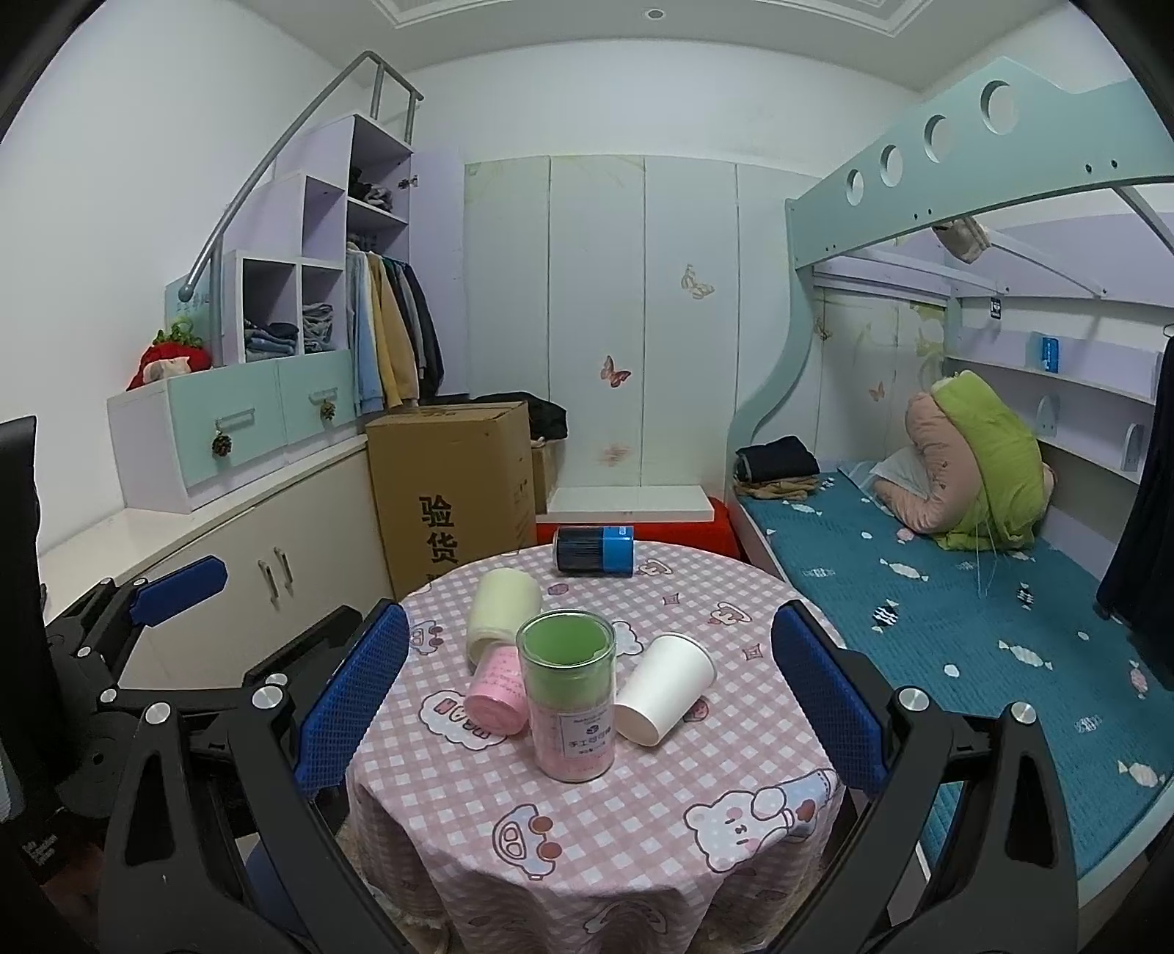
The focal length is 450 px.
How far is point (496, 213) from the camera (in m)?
1.674
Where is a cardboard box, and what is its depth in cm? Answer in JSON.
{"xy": [548, 452], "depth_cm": 176.4}
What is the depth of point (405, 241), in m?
1.642
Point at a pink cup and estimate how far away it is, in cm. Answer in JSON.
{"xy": [495, 704], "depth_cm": 33.8}
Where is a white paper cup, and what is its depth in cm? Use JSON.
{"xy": [674, 671], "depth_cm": 35.5}
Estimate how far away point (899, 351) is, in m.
1.677
